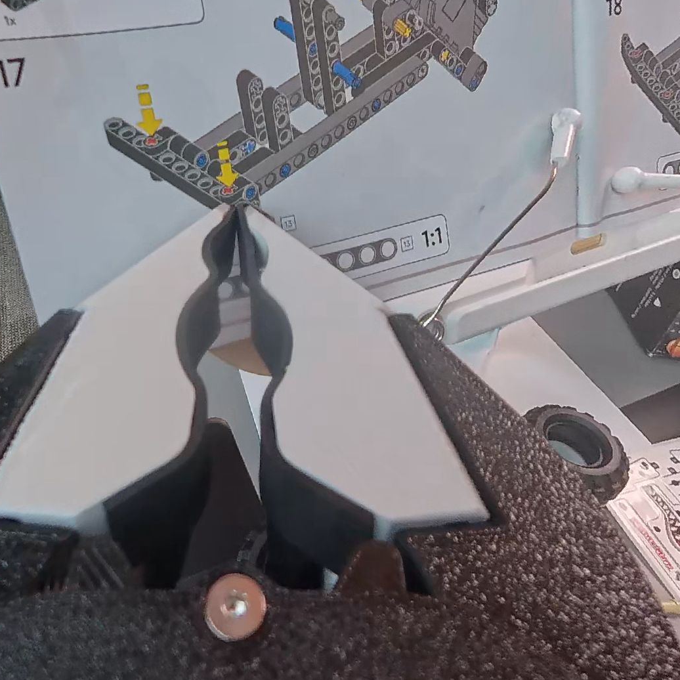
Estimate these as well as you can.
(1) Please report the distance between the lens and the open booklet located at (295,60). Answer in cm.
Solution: 14.0
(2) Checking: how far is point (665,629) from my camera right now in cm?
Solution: 6.6
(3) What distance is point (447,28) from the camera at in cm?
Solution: 16.3
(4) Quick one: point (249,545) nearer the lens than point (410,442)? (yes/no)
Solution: No
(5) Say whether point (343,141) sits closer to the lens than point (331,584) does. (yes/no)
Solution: Yes
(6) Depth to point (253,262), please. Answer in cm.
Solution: 11.9
